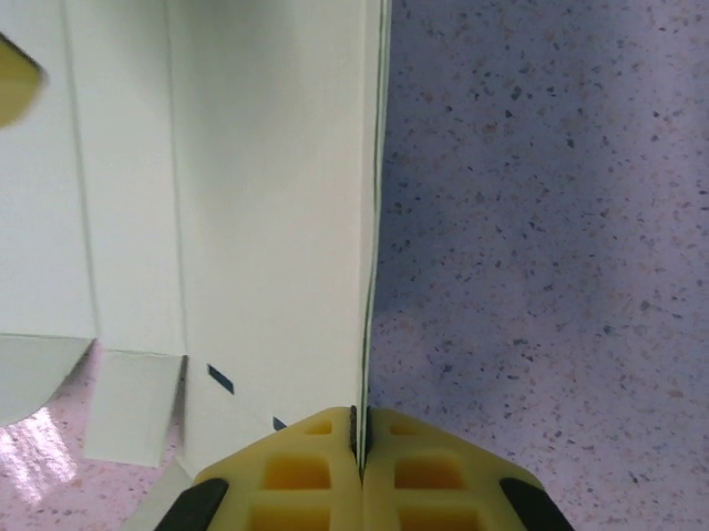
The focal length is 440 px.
How far is the spot at [218, 39] away from the spot at [422, 142]? Report lengths in cm. Answer in JSON. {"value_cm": 8.0}
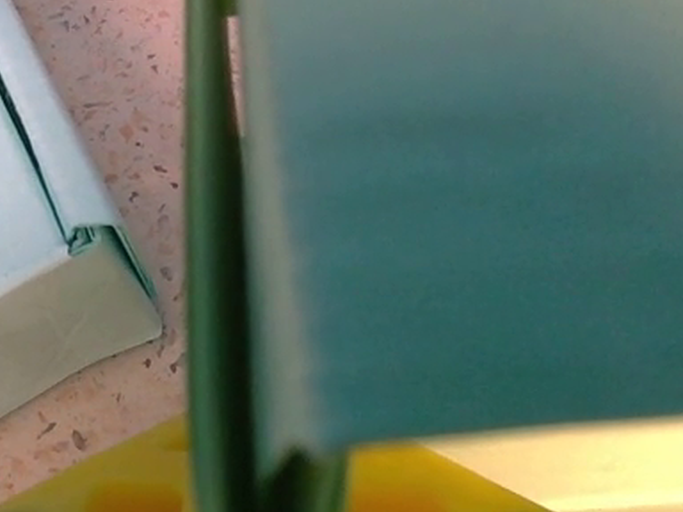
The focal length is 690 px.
How far is the spot at [308, 16] away from the spot at [153, 194]? Report lengths in cm. Answer in JSON. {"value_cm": 8.3}
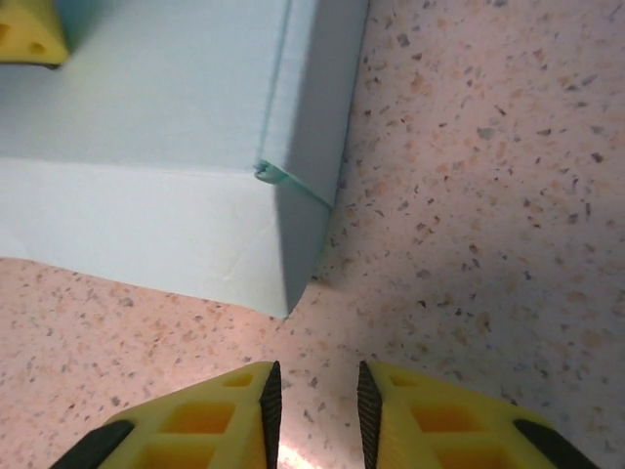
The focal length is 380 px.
How far is the spot at [307, 168] away from the spot at [97, 361]? Report lengths in cm. Answer in JSON. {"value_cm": 11.8}
